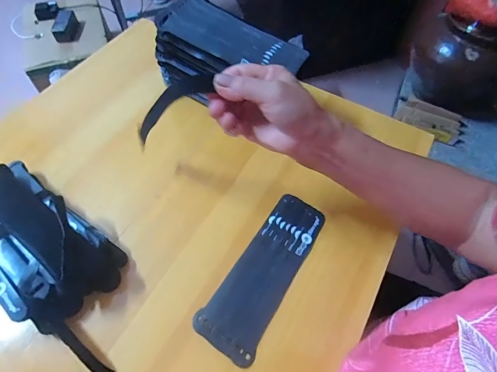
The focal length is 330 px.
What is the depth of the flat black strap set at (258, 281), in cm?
39.0
